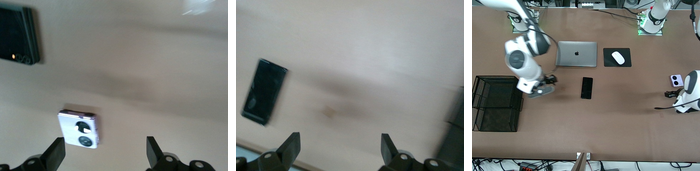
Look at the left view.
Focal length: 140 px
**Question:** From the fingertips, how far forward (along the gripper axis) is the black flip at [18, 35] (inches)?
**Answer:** About 1.9 in

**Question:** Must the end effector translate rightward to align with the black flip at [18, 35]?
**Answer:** No

